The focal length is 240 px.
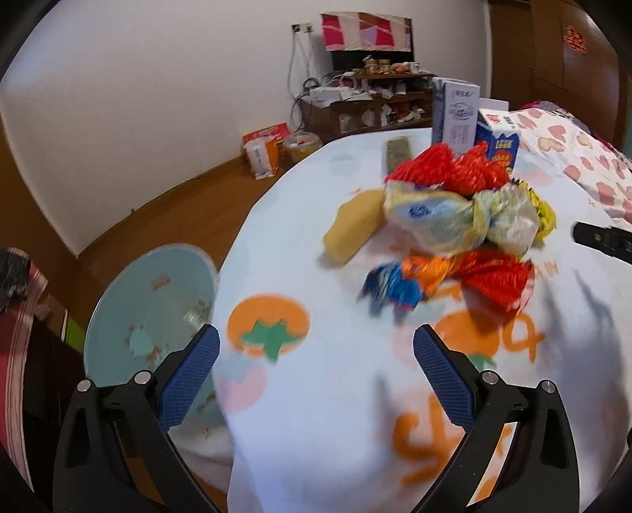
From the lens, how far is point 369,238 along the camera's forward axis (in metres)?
0.22

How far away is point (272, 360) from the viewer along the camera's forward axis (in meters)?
0.15

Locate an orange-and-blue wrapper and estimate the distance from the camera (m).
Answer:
(399,281), 0.164 m

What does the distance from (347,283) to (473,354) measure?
0.11m

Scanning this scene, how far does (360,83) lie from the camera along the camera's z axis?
4.738ft

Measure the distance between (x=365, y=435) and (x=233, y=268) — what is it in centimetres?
17.9

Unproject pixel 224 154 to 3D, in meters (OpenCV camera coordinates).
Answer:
(-0.738, -0.849, 1.734)

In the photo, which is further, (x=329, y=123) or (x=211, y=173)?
(x=211, y=173)

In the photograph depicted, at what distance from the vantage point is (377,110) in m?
1.59

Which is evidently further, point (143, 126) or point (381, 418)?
point (143, 126)

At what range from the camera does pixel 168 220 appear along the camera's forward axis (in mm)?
1510

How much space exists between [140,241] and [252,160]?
0.99m

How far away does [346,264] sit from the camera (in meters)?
0.21

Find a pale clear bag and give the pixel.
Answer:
(438, 221)

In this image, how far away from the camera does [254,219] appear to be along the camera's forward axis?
0.874ft

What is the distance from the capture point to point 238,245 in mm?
242

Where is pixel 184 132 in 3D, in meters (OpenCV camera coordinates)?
(-0.985, -0.953, 1.449)

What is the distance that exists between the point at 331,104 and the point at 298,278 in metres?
1.59

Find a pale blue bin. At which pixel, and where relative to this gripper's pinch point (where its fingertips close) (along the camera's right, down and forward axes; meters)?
[154,312], offset (-0.259, 0.050, 0.192)

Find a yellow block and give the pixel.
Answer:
(352, 228)

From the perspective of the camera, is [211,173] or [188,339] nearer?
[188,339]
